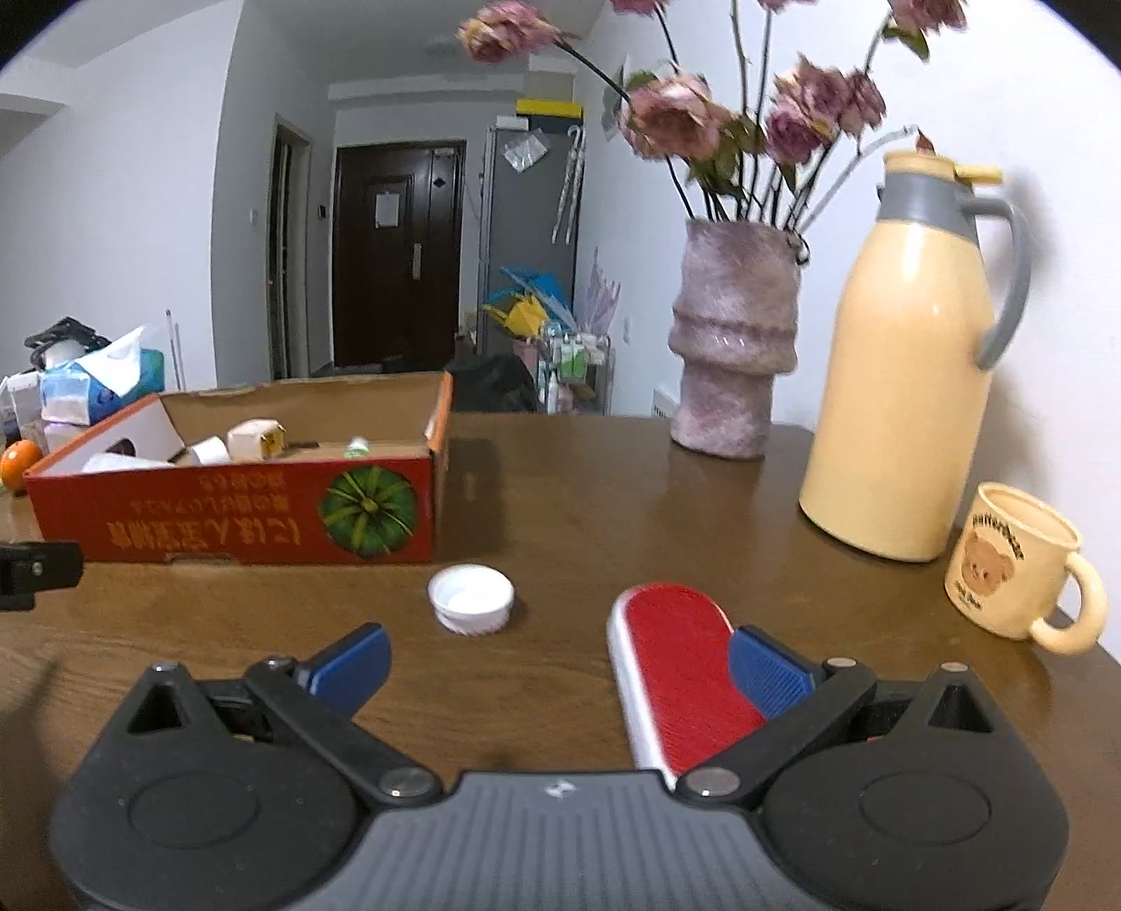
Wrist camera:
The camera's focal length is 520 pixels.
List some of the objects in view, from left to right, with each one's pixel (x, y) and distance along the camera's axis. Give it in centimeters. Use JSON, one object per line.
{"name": "small beige box", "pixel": [252, 440], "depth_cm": 41.8}
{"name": "red cardboard box", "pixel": [359, 480], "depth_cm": 27.4}
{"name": "dark brown door", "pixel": [398, 208], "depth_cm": 389.2}
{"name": "white bottle cap", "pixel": [468, 600], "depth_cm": 25.6}
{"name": "gray refrigerator", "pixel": [519, 210], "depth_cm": 260.9}
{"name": "pink flower", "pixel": [677, 115], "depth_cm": 28.1}
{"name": "red and white eraser", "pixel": [683, 707], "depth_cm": 18.0}
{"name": "purple vase", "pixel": [733, 331], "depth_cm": 45.4}
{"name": "pink flower", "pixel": [792, 138], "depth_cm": 31.2}
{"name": "yellow thermos jug", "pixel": [917, 343], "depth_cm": 28.4}

